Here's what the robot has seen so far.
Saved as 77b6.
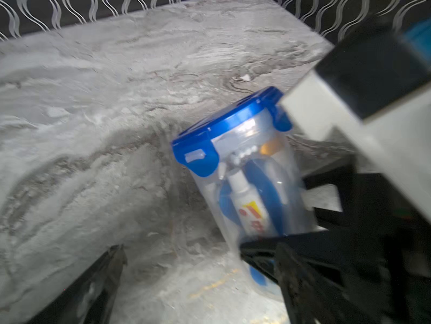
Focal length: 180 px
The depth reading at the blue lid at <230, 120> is 10.8 centimetres.
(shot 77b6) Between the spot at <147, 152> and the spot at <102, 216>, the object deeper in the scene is the spot at <147, 152>.
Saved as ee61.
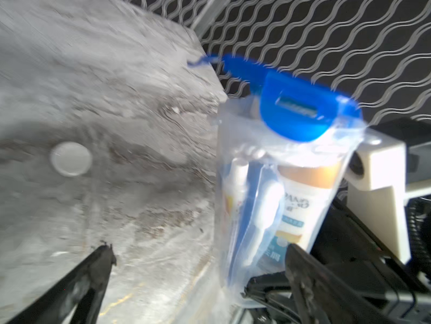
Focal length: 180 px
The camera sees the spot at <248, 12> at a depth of 60.5 centimetres.
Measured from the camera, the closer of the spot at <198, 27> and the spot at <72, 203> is the spot at <72, 203>.
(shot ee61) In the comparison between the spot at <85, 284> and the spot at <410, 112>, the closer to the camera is the spot at <85, 284>.
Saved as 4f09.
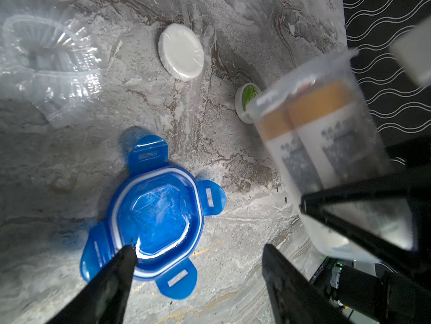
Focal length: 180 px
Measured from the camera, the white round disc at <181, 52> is 15.3 centimetres away.
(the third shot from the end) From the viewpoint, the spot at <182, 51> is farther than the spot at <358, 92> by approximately 31.6 centimetres.
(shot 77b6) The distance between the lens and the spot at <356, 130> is 7.2 centimetres.
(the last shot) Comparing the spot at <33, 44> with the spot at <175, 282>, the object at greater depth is the spot at <175, 282>.
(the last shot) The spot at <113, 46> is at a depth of 12.7 centimetres.
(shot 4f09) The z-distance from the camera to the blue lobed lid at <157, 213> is 14.6 centimetres.
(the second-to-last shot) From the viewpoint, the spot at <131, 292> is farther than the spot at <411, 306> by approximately 12.2 centimetres.
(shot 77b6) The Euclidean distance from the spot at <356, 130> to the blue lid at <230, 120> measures 5.8 centimetres.
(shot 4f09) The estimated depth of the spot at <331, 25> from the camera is 42.5 centimetres.
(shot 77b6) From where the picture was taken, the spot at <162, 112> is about 30.7 centimetres away.
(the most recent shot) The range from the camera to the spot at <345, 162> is 14.1 centimetres.
